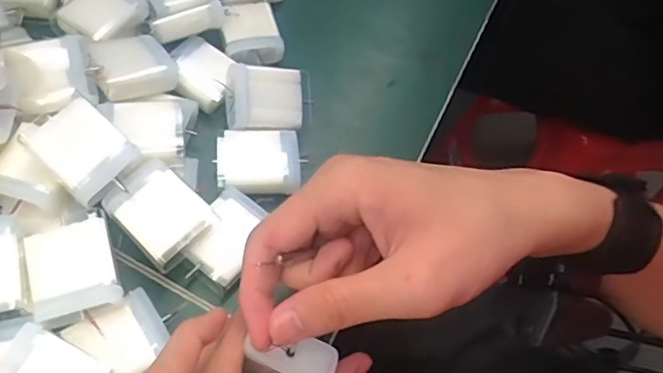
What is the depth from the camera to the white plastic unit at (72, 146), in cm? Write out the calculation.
Opposite edges: (21, 128), (94, 205)
True size across the line of sight ≈ 5.6 cm
Size in the image = √((94 − 21)² + (205 − 128)²) = 106 px
Focal length ≈ 560 px
Depth = focal length × true size ÷ size in the image = 560 × 5.6 ÷ 106 = 29.6 cm
